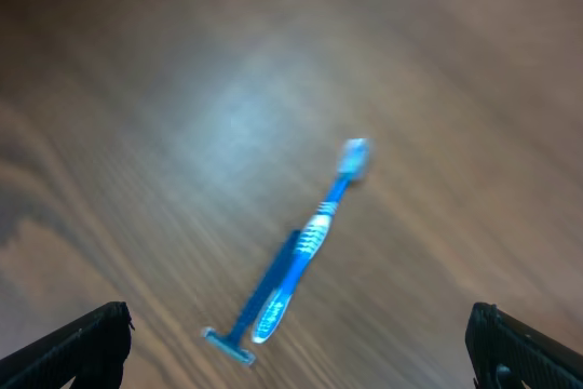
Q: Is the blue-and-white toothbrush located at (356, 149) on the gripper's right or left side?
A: right
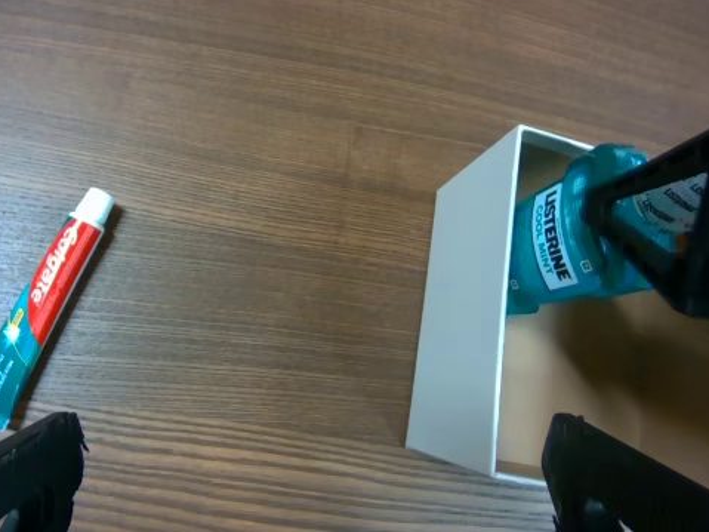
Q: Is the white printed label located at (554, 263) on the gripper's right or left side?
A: right
